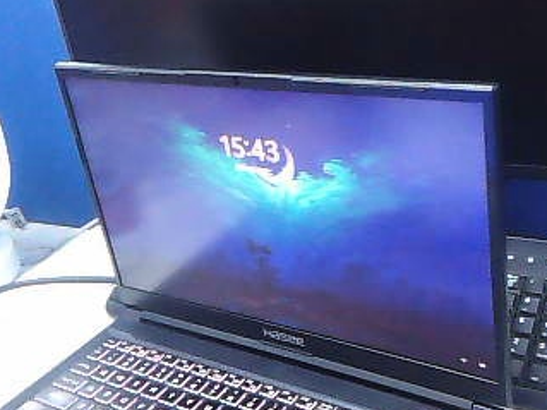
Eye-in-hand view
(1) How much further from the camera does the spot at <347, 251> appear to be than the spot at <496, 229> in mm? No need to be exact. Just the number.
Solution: 74
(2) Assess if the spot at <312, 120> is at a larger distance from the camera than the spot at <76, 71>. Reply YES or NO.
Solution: NO
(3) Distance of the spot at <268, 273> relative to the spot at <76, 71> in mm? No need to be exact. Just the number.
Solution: 216
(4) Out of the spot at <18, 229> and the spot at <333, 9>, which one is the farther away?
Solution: spot at <18, 229>
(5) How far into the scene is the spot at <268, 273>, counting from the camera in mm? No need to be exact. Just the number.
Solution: 591
